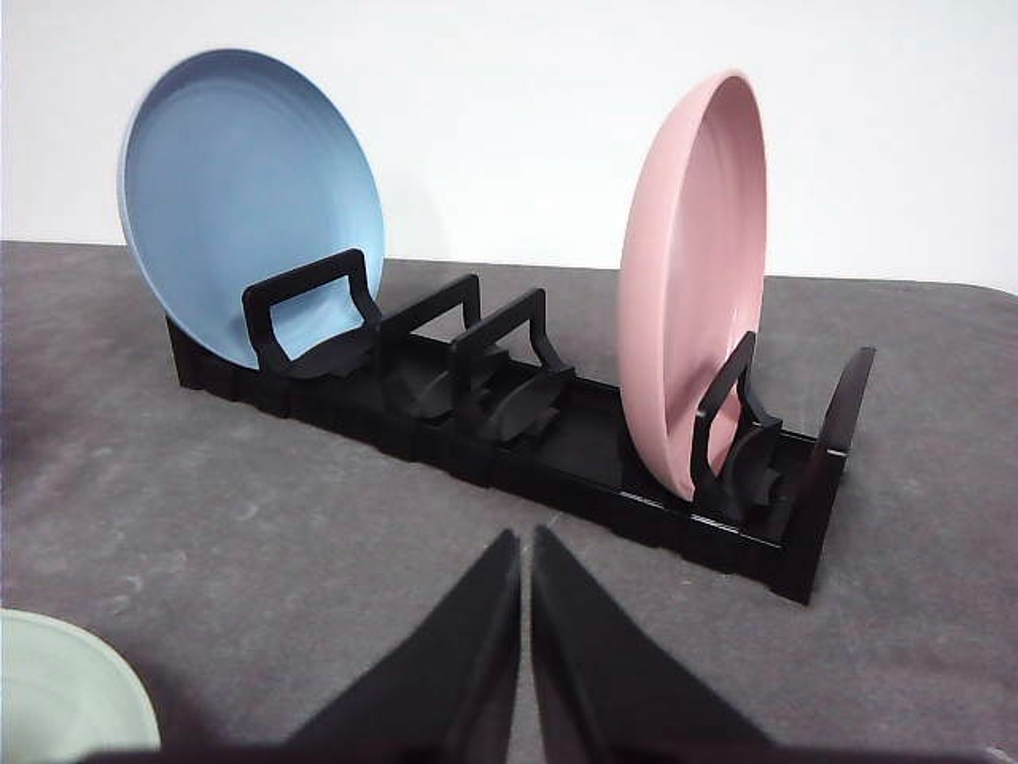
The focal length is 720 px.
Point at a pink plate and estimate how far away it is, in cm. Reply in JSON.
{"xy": [691, 282], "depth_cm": 38.6}
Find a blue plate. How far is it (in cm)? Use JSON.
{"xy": [245, 179], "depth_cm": 47.4}
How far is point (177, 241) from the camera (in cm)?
42.6
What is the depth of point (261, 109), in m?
0.474
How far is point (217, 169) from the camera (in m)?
0.456
